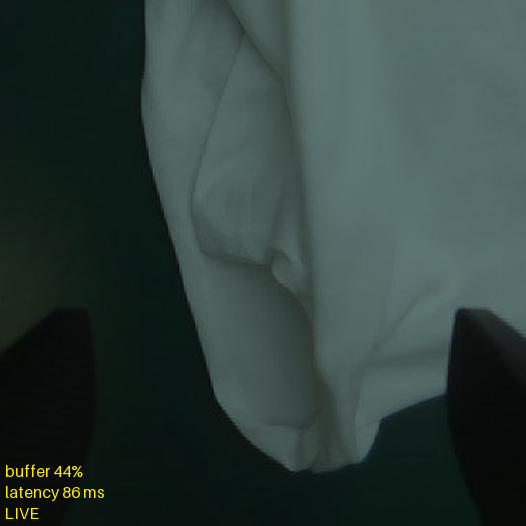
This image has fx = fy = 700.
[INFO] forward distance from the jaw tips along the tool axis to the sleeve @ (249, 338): 0.13m.
